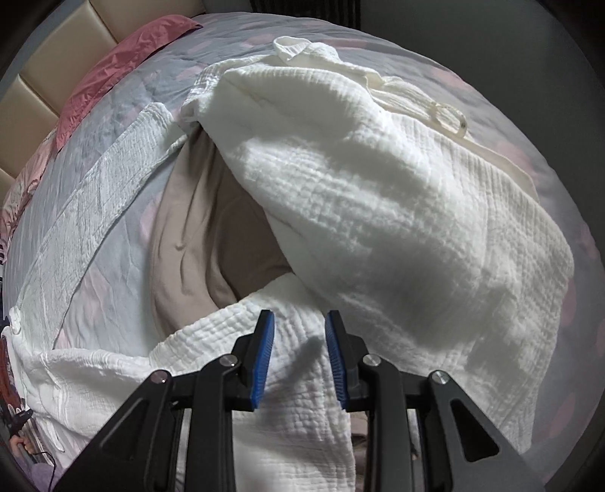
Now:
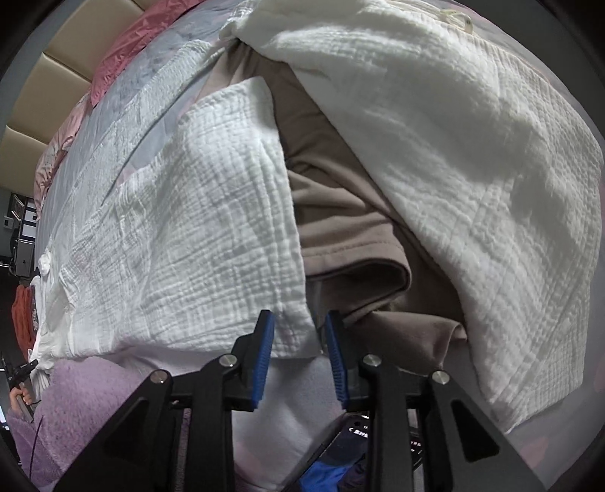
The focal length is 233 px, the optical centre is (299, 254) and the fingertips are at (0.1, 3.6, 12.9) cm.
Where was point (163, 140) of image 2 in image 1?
[128, 250]
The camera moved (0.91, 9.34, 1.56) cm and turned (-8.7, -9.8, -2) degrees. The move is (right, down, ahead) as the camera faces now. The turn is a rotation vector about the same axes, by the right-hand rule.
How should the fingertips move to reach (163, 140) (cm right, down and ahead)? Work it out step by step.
In image 1: (128, 250)
Lens distortion: too large to triangulate
Depth by eye ~ 22.0 cm
Right of the camera ~ -16.3 cm
Down from the camera ~ -13.8 cm
From the fingertips = (right, down, depth) - fingertips = (-16.3, -13.8, 22.0) - (0.1, 3.6, 12.9) = (-16.4, -17.4, 9.1) cm
Between the fingers? no
